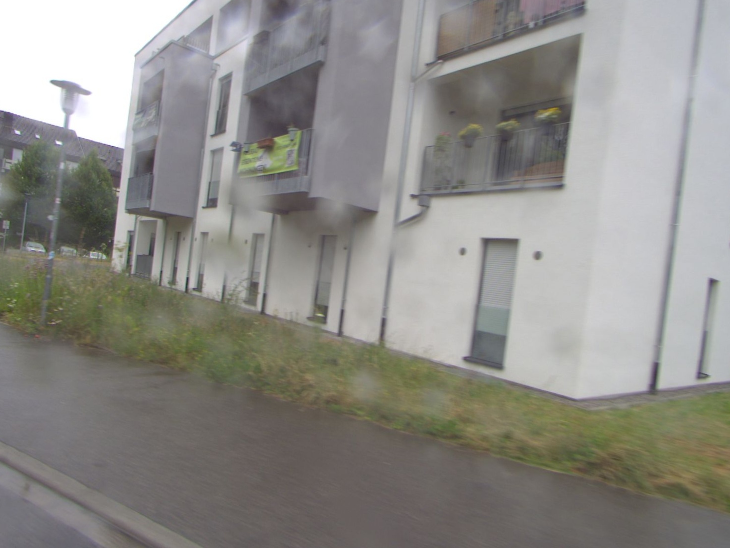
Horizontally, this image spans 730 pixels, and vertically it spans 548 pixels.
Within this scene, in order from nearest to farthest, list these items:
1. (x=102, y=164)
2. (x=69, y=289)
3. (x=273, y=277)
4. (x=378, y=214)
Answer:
1. (x=69, y=289)
2. (x=378, y=214)
3. (x=273, y=277)
4. (x=102, y=164)

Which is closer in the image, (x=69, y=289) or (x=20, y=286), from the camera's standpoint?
(x=69, y=289)

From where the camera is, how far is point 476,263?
9955 millimetres

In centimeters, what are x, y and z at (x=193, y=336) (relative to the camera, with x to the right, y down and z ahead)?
(-286, 101, 796)

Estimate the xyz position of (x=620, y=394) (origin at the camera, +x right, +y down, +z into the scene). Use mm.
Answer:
(4770, 2168, 9368)

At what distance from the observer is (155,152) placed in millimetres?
23017

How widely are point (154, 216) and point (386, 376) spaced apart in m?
19.5

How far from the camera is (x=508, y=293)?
951 centimetres

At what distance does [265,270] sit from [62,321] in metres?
8.20

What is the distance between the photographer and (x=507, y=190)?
377 inches

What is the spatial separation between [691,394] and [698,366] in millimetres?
1649

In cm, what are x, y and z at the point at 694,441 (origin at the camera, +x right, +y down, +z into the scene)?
(436, 214, 668)

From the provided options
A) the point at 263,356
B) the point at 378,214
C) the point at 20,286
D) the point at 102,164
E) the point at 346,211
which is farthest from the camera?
the point at 102,164

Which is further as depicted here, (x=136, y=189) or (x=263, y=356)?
(x=136, y=189)

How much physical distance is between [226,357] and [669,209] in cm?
908

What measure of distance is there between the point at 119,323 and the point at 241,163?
678 cm

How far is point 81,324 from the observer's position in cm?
817

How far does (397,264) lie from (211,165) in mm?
12278

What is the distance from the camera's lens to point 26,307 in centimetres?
880

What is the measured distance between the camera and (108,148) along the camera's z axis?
67.7m

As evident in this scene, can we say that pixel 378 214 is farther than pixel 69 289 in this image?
Yes

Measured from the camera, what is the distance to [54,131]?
6211cm

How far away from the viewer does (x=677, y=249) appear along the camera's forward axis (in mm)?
10688
